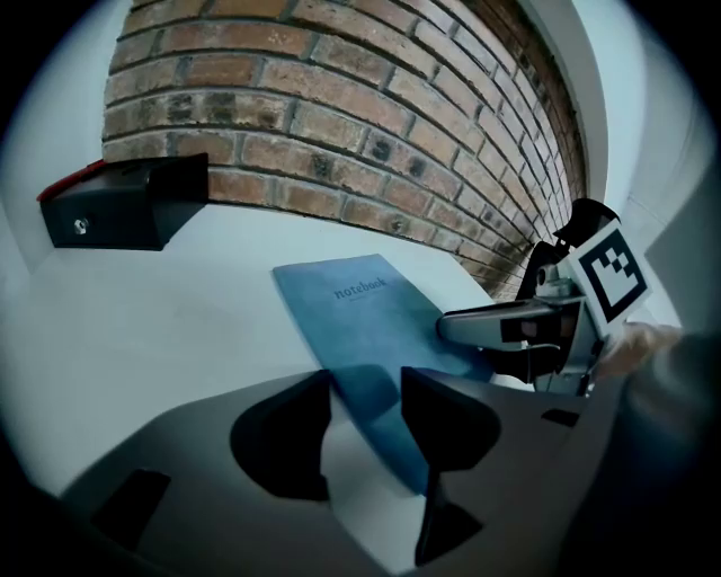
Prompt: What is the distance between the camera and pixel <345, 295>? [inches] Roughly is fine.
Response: Its depth is about 7 inches.

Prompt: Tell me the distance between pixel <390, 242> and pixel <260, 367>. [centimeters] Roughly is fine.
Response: roughly 30 centimeters

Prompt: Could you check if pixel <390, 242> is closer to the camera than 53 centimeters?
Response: Yep.

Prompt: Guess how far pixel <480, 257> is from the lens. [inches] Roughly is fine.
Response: 21 inches from the camera.

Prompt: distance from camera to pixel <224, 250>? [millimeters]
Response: Close to 152 millimeters.

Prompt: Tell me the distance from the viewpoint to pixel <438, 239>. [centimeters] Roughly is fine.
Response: I'd estimate 42 centimeters.

